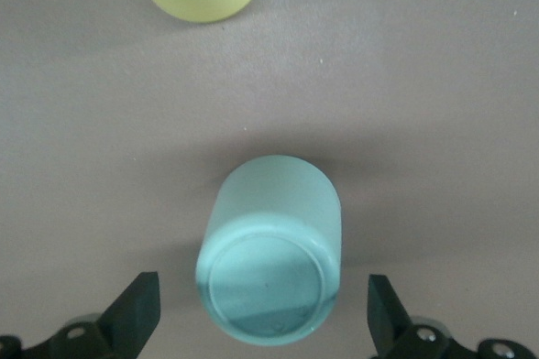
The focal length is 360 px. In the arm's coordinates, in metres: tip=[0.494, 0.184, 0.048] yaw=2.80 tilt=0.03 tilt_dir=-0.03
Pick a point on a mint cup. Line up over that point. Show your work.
Mint cup: pixel (267, 274)
Going straight down, the gripper lands at: (267, 283)
Error right in the image ≈ 0.002 m
Error up in the image ≈ 0.018 m
Image right, in the arm's axes = (cos(yaw), sin(yaw)) = (cos(2.80), sin(2.80)) = (-0.942, 0.335)
Image up, in the arm's axes = (-sin(yaw), cos(yaw)) = (-0.335, -0.942)
Move = error right × image right + error up × image up = 0.002 × (-0.942, 0.335) + 0.018 × (-0.335, -0.942) = (-0.008, -0.016) m
Target = tip + move = (0.494, 0.184) + (-0.008, -0.016) = (0.486, 0.168) m
Distance to move = √((-0.008)² + (-0.016)²) = 0.018 m
Lined up to begin with (within 0.02 m)? 0.018 < 0.02, so yes
